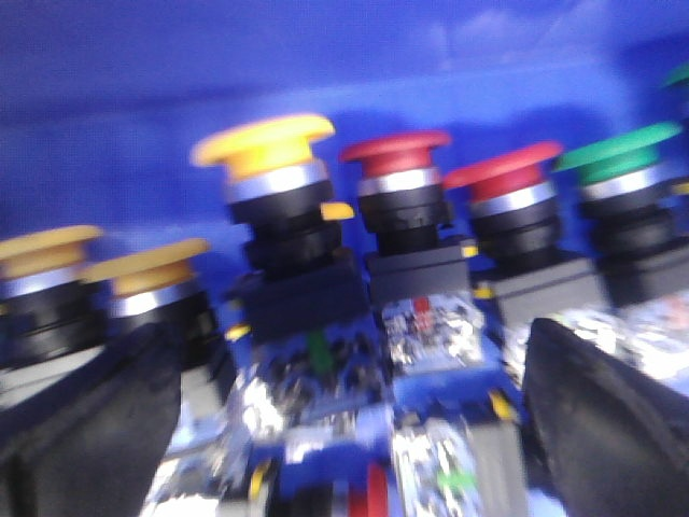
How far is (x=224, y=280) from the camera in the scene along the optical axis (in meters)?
0.19

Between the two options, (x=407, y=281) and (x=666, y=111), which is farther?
(x=666, y=111)

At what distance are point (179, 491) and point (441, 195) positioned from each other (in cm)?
12.3

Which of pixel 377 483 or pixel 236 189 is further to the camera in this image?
pixel 377 483

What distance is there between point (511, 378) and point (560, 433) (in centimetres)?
8.8

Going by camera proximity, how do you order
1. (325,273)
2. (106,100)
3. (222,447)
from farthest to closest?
(106,100)
(222,447)
(325,273)

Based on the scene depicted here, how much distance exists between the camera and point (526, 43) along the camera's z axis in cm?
17.5

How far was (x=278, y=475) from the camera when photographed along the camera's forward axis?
17.7 centimetres

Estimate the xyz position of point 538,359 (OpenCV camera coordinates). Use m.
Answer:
(0.036, 0.023, 0.100)

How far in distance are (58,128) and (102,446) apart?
0.503 ft

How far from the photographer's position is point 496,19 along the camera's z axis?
0.16 meters

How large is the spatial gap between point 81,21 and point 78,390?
0.318ft

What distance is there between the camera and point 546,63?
0.19 m

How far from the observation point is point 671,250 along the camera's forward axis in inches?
6.56

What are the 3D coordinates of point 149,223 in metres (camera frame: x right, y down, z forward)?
(-0.072, -0.004, 0.193)

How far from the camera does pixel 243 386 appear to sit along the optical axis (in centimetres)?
14.9

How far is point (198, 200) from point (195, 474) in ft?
0.30

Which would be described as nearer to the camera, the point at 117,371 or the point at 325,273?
the point at 117,371

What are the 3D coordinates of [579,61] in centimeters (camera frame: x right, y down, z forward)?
(8.5, -6.3, 19.4)

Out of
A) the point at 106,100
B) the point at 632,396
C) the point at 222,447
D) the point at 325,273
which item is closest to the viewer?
the point at 632,396

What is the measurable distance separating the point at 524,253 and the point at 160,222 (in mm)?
128

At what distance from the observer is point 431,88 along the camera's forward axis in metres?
0.20

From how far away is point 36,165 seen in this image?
0.643 ft
